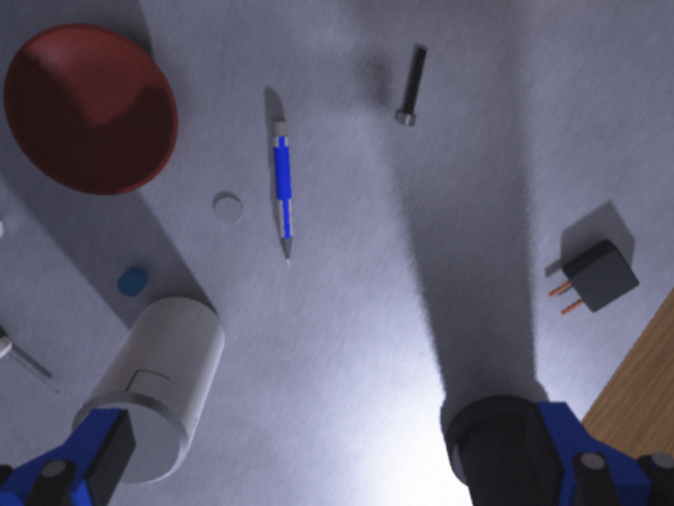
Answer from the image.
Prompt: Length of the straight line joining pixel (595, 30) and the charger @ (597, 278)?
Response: It comes to 169 millimeters.

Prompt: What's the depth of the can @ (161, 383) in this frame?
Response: 341 millimeters or so.

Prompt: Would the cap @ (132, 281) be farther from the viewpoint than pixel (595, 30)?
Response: yes

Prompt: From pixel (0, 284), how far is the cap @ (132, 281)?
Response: My estimate is 102 millimeters.

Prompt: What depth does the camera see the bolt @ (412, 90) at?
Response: Looks like 367 millimeters.

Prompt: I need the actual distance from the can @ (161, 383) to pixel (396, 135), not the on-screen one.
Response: Close to 215 millimeters.

